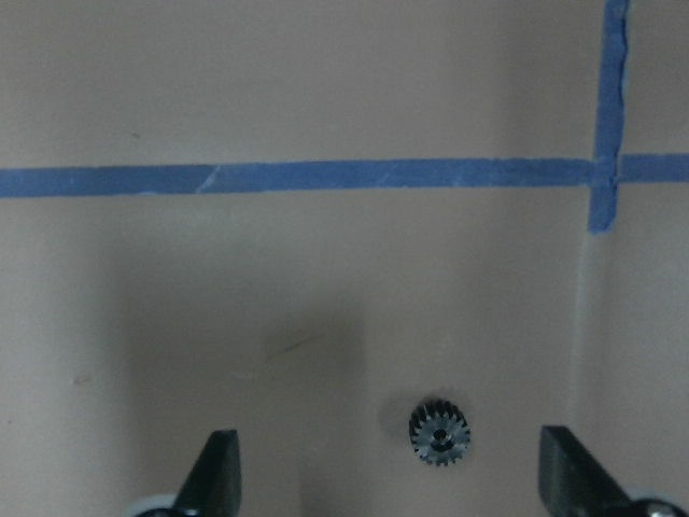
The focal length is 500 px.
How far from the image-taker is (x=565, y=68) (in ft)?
0.557

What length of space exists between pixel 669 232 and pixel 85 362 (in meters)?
0.220

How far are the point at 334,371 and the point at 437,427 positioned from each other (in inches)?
1.70

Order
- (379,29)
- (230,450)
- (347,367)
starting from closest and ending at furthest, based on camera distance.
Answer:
(230,450), (379,29), (347,367)

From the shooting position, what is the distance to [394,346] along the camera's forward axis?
0.611 feet

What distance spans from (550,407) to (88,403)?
17.6 cm

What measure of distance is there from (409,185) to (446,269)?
0.033 meters

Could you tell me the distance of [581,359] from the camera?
188 mm

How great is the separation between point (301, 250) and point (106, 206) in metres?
0.071

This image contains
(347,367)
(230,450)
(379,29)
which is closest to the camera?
(230,450)

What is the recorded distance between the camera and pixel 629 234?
0.180 meters

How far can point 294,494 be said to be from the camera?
19.6cm

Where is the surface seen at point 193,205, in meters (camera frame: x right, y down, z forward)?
(-0.055, -0.020, 0.177)

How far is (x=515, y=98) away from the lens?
171mm

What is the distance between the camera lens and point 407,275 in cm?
18.2

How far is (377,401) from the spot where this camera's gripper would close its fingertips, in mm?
30

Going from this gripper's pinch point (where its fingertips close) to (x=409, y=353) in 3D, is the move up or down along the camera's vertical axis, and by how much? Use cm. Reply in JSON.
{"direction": "up", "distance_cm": 2.3}

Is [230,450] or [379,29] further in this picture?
[379,29]

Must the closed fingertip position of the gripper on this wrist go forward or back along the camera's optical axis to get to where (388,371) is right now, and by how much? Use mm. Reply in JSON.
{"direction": "forward", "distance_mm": 28}

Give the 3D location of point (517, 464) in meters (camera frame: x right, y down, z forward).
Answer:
(0.066, 0.080, 0.195)

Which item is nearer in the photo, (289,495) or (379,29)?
(379,29)

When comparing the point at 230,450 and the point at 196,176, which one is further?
the point at 196,176

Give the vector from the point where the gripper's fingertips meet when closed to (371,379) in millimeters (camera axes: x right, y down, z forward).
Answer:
(-3, -12, 28)

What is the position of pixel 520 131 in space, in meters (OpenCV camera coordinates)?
(0.060, -0.045, 0.173)

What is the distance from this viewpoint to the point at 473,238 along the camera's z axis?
0.180 meters

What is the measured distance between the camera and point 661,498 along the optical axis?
19.8cm

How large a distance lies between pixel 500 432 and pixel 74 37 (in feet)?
0.683
